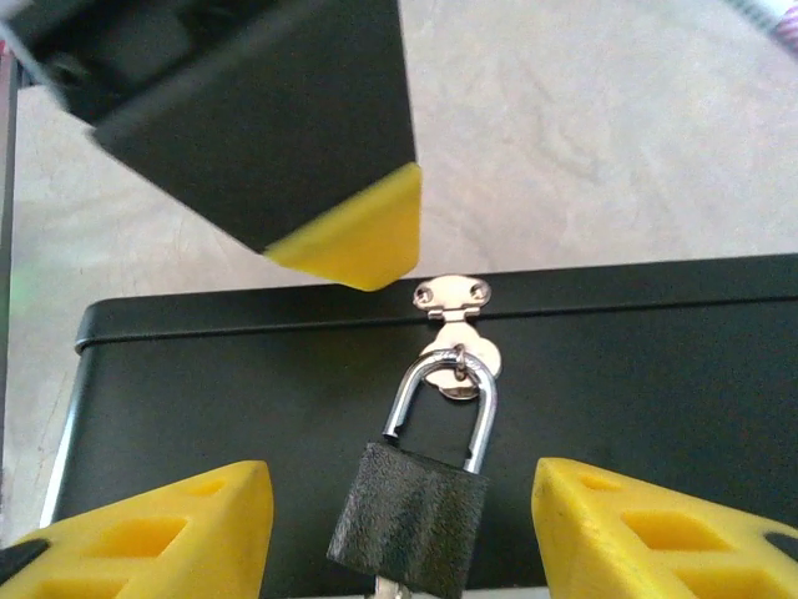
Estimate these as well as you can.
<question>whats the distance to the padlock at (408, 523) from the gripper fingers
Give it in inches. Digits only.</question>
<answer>0.9</answer>
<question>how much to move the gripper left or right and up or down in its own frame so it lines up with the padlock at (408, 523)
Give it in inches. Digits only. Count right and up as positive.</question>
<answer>[0.1, -0.8]</answer>
